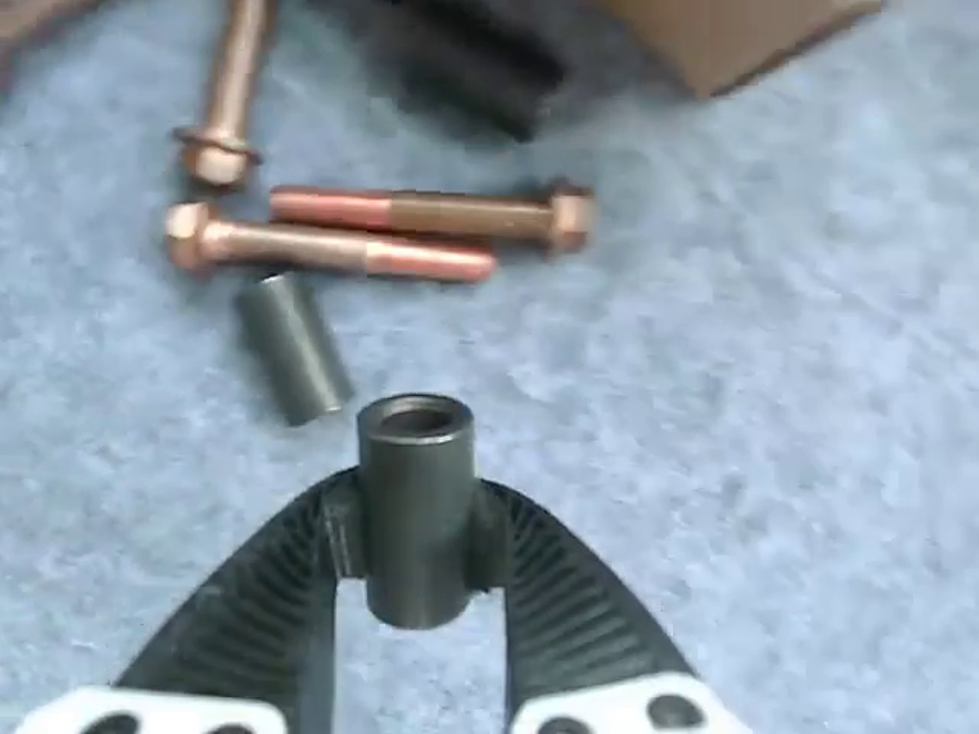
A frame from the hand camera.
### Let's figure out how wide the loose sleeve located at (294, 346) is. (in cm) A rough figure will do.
For the loose sleeve located at (294, 346), the width is 2cm.

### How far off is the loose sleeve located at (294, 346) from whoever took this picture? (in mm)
Along the camera's viewing axis, the loose sleeve located at (294, 346) is 168mm out.

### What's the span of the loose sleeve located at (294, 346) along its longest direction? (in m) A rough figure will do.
The object referred to as the loose sleeve located at (294, 346) is roughly 0.04m long.

